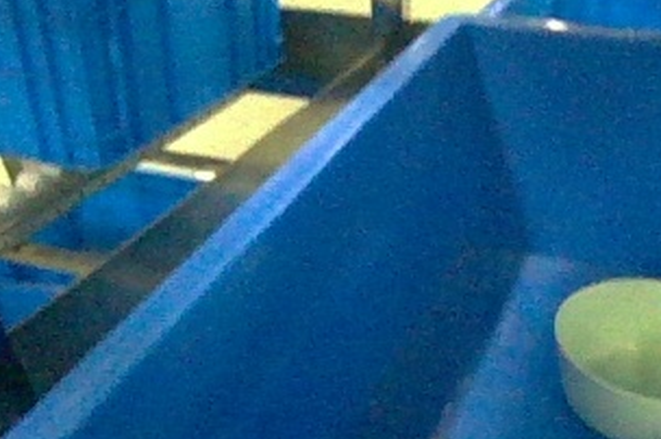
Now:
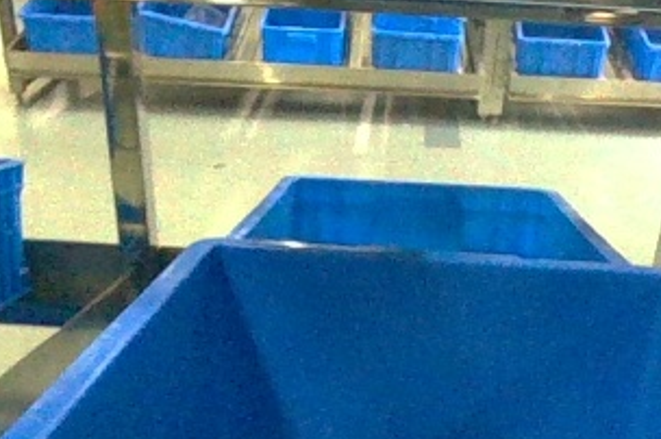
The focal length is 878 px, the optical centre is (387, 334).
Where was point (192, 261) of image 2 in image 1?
[437, 40]
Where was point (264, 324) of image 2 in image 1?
[510, 114]
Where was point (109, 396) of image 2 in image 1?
[341, 181]
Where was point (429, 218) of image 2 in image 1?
out of view
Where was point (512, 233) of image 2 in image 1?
out of view
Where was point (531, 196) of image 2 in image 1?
out of view
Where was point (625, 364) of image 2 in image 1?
out of view
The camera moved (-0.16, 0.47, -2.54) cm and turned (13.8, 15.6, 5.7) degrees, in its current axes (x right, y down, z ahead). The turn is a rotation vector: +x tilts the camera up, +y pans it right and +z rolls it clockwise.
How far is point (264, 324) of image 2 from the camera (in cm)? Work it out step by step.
Same point in image 1: (510, 114)
Lens distortion: small
Without the rotation = (510, 114) rotated by (-13.8, -15.6, -5.7) degrees = (257, 332)
Shift in y = 332 - 324 = 8 px, too small to triangulate
Estimated depth ≈ 65.1 cm
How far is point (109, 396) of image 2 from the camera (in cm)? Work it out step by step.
Same point in image 1: (341, 181)
Lens distortion: small
Without the rotation = (341, 181) rotated by (-13.8, -15.6, -5.7) degrees = (88, 411)
Shift in x = 88 - 109 = -21 px
Pixels from centre = 88 - 387 = -299 px
Depth = (focal length * move right - pixels from centre * move ahead) / shift = (878 * (-0.16) - (-299) * (-2.54)) / (-21) = (-140.48 - 759.46) / (-21) = -899.94 / (-21) = 42.9 cm
